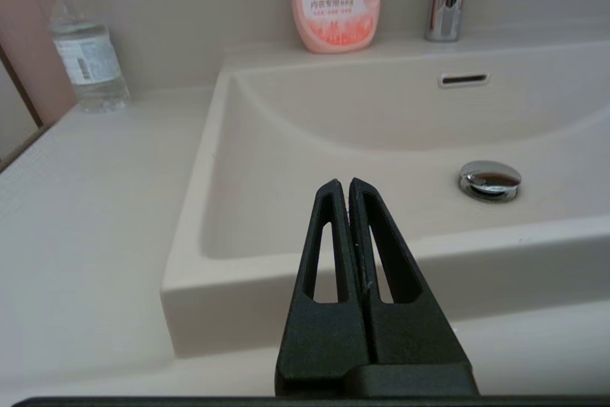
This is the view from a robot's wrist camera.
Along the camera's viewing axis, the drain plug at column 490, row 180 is 16.3 in out.
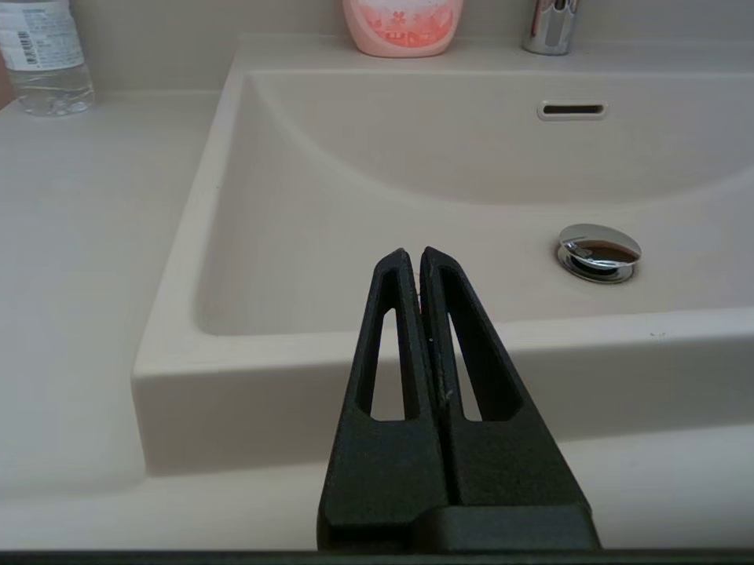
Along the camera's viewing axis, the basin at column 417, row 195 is 18.5 in out.
